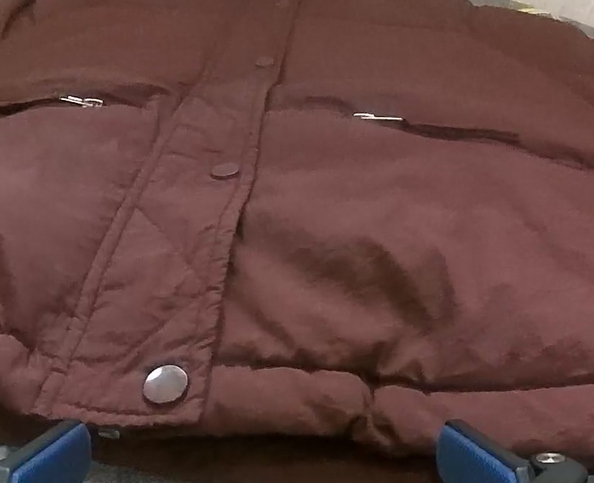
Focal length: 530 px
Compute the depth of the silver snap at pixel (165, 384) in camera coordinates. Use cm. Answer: 16.5 centimeters
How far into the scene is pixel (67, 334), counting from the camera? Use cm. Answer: 17.7 centimeters
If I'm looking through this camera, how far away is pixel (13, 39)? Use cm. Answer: 42.2 centimeters
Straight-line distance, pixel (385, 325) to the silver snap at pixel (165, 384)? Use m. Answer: 0.079 meters
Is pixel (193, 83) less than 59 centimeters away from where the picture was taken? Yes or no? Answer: Yes
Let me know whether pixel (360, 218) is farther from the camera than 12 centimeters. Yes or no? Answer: Yes
